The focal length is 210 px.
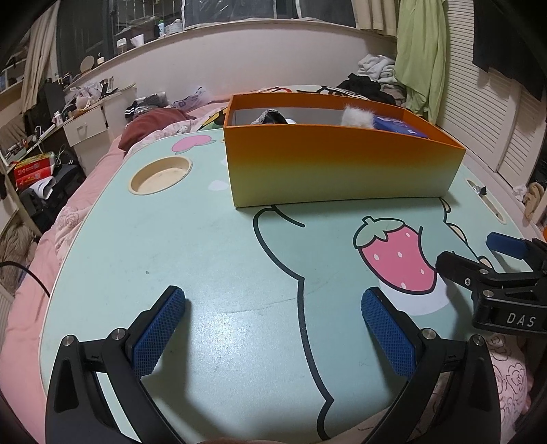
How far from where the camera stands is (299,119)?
0.216 metres

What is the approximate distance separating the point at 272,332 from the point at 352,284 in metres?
0.057

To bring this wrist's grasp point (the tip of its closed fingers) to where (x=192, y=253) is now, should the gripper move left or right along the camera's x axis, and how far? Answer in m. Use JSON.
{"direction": "left", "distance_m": 0.055}

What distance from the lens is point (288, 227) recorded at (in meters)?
0.153

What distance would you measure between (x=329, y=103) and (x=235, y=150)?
0.494ft

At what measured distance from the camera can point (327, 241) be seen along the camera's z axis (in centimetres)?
14.4

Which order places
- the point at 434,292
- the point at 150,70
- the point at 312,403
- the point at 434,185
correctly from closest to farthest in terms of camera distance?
the point at 312,403, the point at 434,292, the point at 434,185, the point at 150,70

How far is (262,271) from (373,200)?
0.121 metres

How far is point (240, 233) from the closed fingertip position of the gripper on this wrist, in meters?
0.043

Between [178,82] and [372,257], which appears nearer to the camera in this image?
[372,257]

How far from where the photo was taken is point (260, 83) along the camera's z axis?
1.098m

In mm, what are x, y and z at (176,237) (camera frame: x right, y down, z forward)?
(-72, 8, 147)

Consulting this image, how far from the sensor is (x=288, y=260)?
134 millimetres

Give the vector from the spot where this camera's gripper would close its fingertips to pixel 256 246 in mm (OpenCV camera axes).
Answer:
(-10, -22, 11)

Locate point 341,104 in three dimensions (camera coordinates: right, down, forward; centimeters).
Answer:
(8.0, -14.4, 20.5)

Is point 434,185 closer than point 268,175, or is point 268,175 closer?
point 268,175

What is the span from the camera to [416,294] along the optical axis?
112mm

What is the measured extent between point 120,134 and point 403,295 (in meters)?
1.385

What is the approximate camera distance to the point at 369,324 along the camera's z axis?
0.318 feet

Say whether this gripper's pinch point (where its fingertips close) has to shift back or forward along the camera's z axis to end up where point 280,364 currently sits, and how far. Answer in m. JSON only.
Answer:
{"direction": "back", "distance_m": 0.040}

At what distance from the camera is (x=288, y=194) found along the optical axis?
16.1 cm

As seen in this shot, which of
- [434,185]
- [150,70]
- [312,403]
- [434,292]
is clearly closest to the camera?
[312,403]

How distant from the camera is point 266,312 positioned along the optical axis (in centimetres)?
11.1

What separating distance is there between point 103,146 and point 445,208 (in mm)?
1534

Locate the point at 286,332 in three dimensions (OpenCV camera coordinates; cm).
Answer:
(0.7, 5.7, 10.3)

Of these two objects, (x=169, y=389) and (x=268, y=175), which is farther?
(x=268, y=175)

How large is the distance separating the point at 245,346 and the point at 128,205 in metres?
0.171
